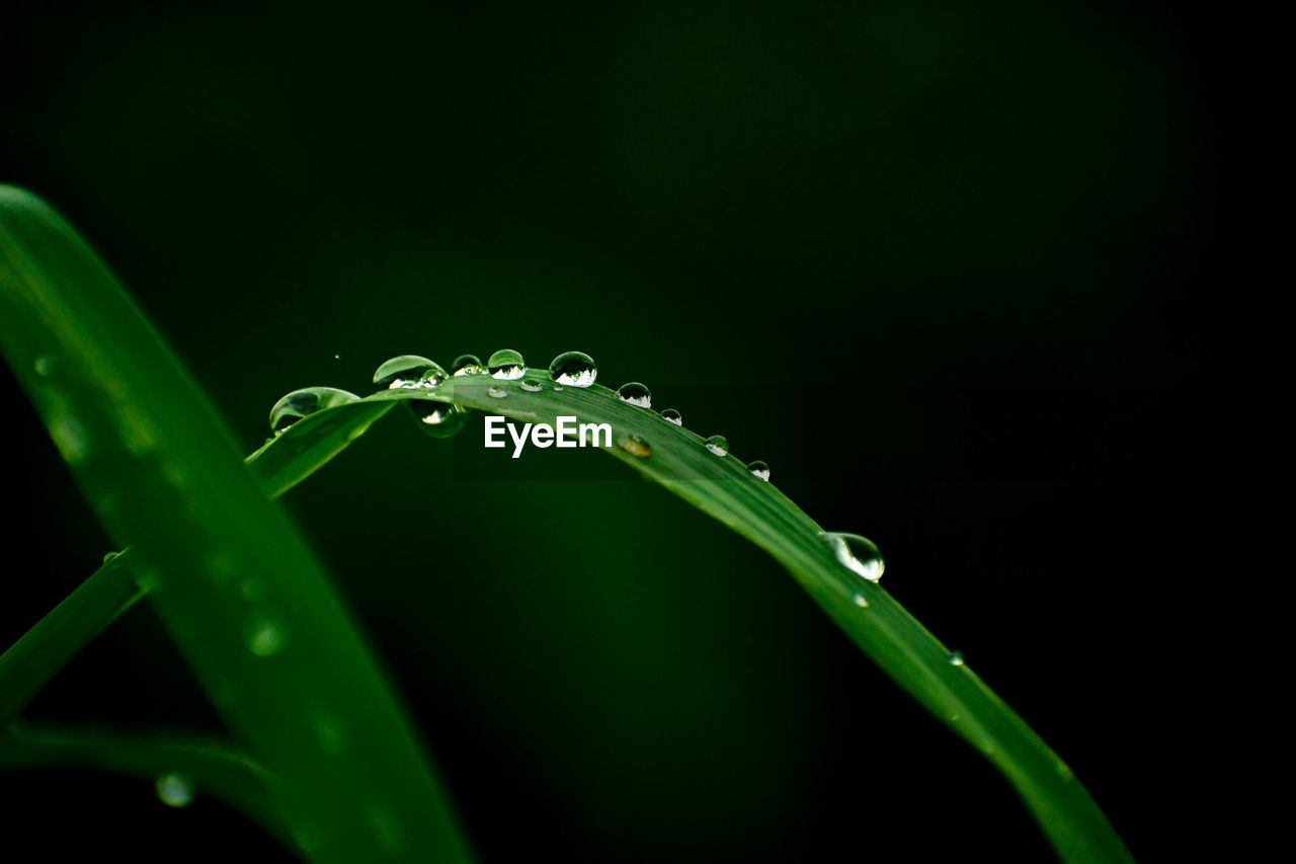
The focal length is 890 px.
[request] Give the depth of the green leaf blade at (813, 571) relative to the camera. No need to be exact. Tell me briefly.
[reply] Estimated at 5 centimetres.
